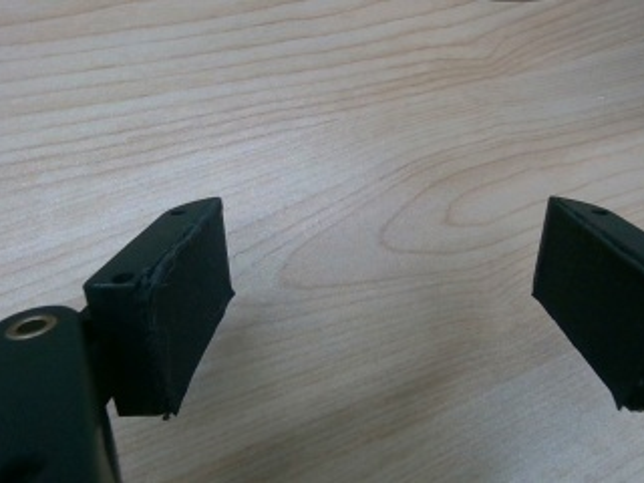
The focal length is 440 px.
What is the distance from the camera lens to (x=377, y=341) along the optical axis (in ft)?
0.370

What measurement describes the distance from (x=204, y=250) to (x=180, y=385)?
0.026m

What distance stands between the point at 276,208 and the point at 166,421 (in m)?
0.060

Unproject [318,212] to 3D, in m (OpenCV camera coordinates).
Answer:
(-0.001, -0.008, 0.127)

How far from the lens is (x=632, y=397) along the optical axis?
5.9 centimetres

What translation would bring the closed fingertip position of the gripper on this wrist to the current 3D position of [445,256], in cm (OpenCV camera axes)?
(2.2, 0.9, 1.6)

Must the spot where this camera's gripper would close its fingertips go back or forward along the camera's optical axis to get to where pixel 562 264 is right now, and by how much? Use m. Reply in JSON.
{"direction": "back", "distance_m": 0.031}

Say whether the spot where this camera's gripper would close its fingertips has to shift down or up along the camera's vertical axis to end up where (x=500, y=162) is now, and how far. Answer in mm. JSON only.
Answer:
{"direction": "up", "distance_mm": 21}

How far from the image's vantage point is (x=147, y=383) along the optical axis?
0.074 m

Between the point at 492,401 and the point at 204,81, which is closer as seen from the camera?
the point at 492,401

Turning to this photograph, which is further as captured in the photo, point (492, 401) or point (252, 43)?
point (252, 43)

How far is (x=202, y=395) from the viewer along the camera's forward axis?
105 millimetres

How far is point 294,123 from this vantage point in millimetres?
139

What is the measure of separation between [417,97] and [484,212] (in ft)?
0.153

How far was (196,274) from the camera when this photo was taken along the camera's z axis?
8.7cm

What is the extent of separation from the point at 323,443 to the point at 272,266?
0.151 feet

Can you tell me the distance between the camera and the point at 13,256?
116mm

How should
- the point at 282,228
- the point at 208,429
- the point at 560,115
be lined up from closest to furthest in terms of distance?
the point at 208,429
the point at 282,228
the point at 560,115

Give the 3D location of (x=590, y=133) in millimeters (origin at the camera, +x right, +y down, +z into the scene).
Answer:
(94, -38, 145)

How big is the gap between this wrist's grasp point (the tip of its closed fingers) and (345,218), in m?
0.021

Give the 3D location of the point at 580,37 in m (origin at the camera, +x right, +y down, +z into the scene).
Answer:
(0.103, -0.081, 0.165)

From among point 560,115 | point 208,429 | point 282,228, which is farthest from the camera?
point 560,115

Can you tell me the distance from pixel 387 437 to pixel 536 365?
0.146 feet

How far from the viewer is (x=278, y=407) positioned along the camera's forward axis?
10.5cm

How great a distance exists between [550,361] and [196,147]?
117 millimetres

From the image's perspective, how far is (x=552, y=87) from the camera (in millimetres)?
152
